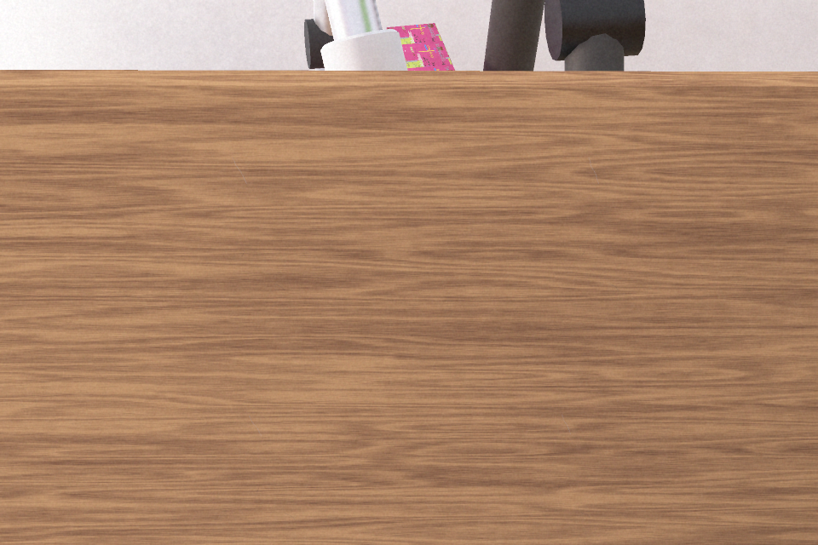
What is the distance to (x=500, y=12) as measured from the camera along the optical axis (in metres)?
1.774

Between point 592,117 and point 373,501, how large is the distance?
429mm

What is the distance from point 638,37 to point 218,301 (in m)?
0.548

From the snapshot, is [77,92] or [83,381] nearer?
[77,92]

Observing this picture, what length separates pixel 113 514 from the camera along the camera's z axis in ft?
4.628

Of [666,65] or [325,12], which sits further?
[666,65]

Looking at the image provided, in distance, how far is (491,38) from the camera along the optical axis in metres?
1.816

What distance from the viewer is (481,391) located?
1.327m

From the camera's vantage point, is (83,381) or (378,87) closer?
(378,87)

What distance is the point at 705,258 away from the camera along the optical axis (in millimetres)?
1244

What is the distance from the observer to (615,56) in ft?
5.148

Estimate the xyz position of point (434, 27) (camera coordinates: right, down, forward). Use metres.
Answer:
(0.030, -0.286, 1.883)

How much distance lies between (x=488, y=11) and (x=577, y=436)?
1.057m

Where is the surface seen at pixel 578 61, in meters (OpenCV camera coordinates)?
(0.164, -0.205, 1.568)

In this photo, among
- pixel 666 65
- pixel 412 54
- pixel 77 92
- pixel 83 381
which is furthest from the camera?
pixel 666 65

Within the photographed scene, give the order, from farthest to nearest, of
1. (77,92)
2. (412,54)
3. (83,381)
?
1. (412,54)
2. (83,381)
3. (77,92)

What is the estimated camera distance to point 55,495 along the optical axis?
1394mm

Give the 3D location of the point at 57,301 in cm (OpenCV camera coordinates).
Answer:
(-27.3, 2.2, 125.7)

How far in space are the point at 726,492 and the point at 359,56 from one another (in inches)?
19.67

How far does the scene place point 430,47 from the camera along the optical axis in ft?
6.066

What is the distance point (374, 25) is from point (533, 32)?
392 mm

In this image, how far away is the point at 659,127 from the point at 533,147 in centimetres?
9.2

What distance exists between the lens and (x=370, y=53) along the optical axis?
1425mm
